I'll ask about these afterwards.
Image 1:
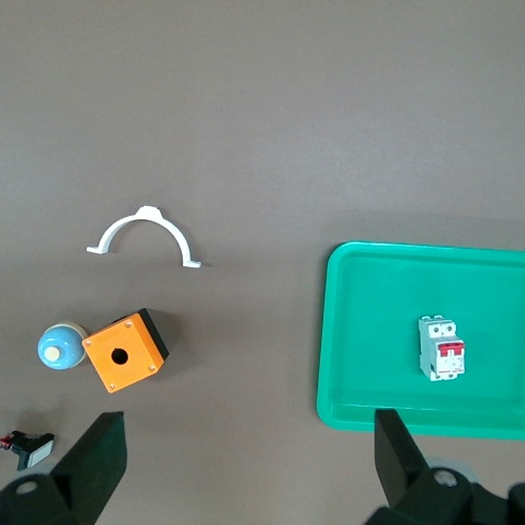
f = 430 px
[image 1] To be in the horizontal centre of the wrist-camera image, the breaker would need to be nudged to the left.
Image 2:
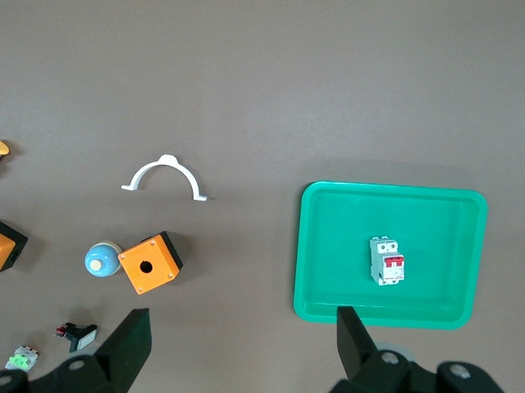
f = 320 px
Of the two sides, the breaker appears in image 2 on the right.
